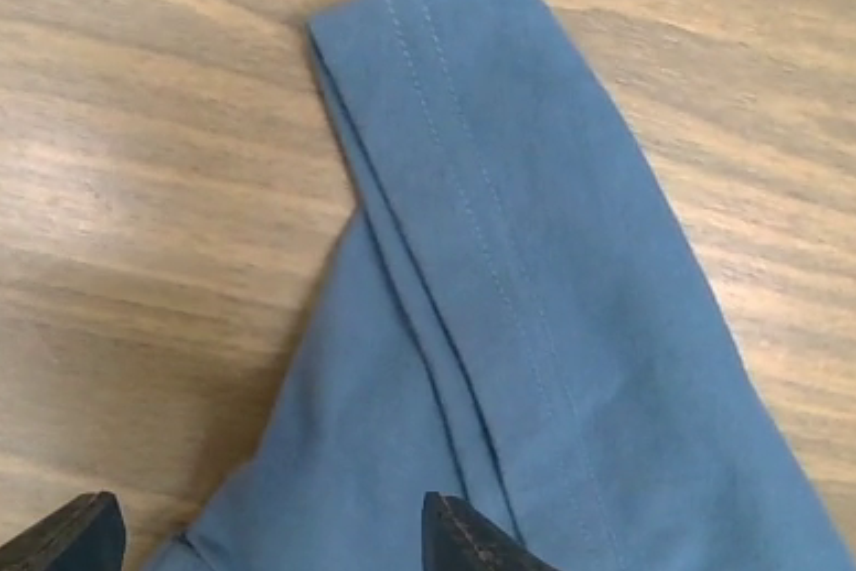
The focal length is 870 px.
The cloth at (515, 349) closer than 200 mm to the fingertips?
Yes
